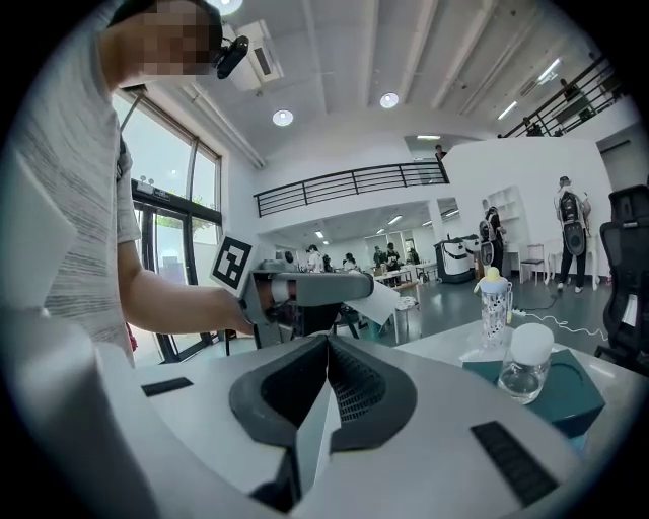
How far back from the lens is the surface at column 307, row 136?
3.96 m.
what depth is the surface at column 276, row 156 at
4.07 m.
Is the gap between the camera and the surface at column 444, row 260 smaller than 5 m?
Yep.
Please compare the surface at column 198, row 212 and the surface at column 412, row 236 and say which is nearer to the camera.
The surface at column 198, row 212.
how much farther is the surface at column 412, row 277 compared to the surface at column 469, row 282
1.23 m.
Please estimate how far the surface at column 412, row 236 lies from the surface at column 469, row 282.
2.64 m.
